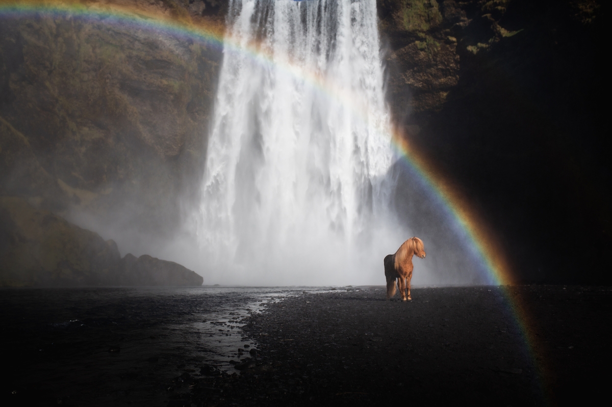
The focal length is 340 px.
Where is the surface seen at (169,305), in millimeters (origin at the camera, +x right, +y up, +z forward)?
(-4141, -3100, 10367)

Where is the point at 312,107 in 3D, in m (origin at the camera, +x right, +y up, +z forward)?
(0.64, 8.94, 31.98)

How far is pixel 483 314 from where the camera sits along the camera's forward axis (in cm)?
802

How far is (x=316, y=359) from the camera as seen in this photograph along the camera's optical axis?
14.3 feet

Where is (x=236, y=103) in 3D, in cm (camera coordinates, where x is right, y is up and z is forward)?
(-681, 985, 3378)

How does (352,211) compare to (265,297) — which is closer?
(265,297)

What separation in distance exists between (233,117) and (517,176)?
25222 millimetres

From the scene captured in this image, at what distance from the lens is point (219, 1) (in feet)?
115

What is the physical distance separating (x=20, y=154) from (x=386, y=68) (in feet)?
98.3

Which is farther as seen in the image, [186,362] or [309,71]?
[309,71]

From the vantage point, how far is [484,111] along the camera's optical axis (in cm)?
2802

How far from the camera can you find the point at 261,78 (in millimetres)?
33219

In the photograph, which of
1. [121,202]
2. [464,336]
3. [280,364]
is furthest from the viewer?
[121,202]

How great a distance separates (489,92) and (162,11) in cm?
3055

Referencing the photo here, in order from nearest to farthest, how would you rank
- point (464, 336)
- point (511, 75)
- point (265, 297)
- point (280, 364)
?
point (280, 364) → point (464, 336) → point (265, 297) → point (511, 75)

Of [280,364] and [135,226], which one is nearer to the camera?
[280,364]

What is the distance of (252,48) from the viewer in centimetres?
3419

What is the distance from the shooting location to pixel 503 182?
27234 mm

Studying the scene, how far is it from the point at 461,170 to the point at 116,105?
31.2 meters

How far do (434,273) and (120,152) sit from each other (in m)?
30.4

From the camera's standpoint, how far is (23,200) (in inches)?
906

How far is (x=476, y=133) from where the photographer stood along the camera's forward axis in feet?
94.1

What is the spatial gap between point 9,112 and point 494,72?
37.2 meters
